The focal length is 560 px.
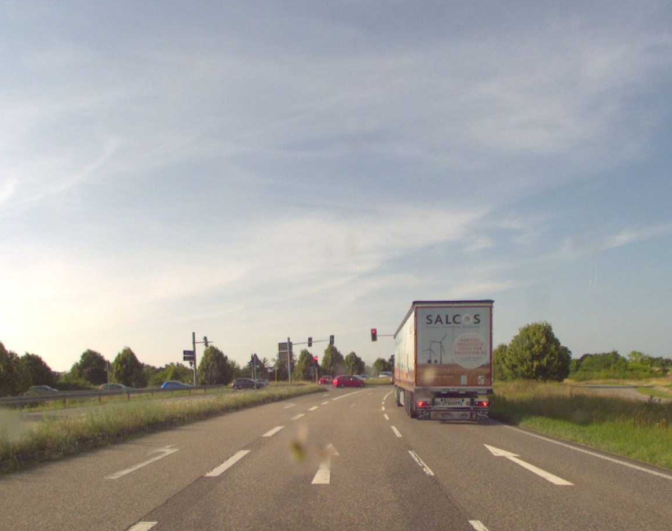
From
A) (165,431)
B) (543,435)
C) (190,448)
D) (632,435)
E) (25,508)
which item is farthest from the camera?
(165,431)

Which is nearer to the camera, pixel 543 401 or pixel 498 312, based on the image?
pixel 498 312

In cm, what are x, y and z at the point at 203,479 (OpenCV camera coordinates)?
(-206, 323, 817)

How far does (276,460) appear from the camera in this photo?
10024 millimetres

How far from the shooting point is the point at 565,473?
27.8ft

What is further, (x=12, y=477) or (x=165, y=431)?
(x=165, y=431)

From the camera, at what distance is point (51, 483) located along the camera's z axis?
770cm

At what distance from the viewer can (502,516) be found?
5.76m

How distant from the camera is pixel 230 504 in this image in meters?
6.35

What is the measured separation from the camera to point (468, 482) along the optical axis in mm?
7776

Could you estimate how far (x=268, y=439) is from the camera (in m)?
13.7

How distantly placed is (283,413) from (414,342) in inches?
336

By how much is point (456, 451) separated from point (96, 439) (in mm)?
8251

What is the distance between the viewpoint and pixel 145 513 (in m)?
6.01

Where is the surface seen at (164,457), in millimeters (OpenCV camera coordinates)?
(-3395, 3706, 10472)

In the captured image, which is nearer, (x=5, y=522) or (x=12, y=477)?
(x=5, y=522)

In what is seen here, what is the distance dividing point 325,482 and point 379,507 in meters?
1.88

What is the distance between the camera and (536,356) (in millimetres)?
59803

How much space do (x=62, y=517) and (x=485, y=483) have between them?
5611 mm

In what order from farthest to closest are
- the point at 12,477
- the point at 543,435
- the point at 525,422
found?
the point at 525,422
the point at 543,435
the point at 12,477

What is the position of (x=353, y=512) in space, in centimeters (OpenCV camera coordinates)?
(21, 278, 608)

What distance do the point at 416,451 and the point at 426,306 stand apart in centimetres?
774

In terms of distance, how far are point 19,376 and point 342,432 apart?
32.9 m
